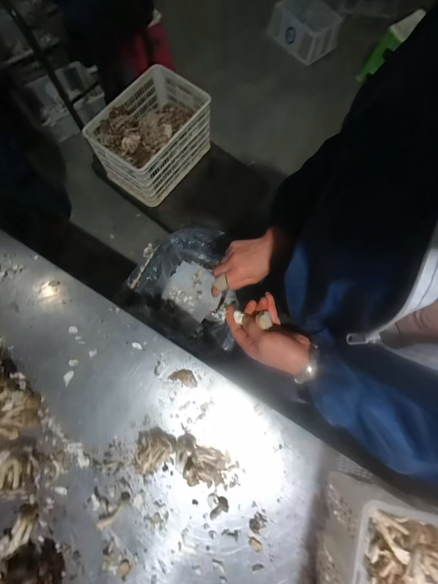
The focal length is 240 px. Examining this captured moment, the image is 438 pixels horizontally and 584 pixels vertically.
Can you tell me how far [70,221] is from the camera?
5.293 feet

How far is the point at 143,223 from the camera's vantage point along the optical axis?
4.493ft

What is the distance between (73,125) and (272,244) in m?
2.087

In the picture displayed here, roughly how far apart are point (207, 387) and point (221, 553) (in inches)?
13.32

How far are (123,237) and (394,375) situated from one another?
4.605 ft

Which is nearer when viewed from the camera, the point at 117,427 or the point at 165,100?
the point at 117,427

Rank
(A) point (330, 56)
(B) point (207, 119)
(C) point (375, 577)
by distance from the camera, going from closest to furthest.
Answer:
(C) point (375, 577) < (B) point (207, 119) < (A) point (330, 56)

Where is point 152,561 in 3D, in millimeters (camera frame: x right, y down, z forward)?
(-144, 581, 528)

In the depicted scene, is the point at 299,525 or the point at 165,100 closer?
the point at 299,525

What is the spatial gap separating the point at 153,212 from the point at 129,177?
0.284 metres

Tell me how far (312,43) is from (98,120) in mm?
1880

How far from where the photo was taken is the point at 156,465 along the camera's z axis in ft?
1.794

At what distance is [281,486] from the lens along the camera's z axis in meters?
0.559

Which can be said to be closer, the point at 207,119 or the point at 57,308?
the point at 57,308

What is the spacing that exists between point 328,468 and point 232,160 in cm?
150.5

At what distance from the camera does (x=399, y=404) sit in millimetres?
261

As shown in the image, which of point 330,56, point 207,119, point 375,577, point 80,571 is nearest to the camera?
point 375,577

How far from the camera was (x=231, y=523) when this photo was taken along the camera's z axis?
1.771 feet

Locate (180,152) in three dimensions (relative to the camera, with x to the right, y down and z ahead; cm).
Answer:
(-19.4, -70.7, 124.5)

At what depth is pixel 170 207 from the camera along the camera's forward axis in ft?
4.893

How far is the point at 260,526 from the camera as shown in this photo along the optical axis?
0.538 metres

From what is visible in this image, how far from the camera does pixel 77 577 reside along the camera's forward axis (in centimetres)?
52.0

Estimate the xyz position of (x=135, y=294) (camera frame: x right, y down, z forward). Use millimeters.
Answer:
(-290, 9, 855)
